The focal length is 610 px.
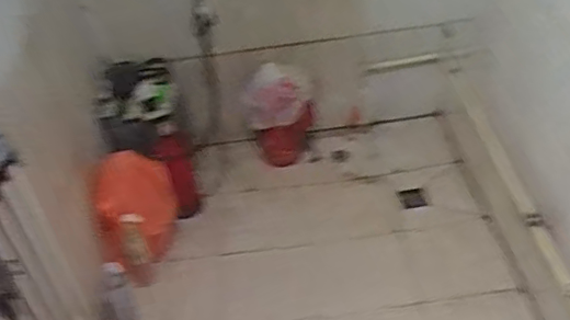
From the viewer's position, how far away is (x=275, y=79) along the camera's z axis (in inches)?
73.60

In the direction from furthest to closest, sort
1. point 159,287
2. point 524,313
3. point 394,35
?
point 394,35 → point 159,287 → point 524,313

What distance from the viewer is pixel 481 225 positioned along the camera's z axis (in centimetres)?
175.6

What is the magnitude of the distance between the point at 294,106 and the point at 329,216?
1.174 ft

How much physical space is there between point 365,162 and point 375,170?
0.138ft

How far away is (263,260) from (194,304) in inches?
9.23

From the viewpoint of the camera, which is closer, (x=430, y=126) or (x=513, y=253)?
(x=513, y=253)

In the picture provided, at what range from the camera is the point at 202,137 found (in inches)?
77.34

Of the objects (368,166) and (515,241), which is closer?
(515,241)

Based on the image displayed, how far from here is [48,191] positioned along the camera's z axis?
1.308 meters

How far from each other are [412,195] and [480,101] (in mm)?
357

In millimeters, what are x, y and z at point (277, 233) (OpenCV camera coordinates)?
(-22, 224, 1841)

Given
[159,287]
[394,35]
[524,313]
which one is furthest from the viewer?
[394,35]

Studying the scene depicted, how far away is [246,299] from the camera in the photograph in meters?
1.709

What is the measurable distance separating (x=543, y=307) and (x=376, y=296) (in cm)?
42.2

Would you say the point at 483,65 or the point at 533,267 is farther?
the point at 483,65

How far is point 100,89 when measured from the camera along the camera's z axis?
181.3 centimetres

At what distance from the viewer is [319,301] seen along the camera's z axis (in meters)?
1.676

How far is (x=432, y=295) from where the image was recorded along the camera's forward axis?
163.5cm

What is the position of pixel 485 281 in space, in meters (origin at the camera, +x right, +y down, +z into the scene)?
(0.538, 0.326, 1.635)

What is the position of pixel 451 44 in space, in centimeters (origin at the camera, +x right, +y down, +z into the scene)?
(51.3, -35.7, 188.0)

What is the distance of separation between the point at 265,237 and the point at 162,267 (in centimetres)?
31.6

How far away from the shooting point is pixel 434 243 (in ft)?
5.761
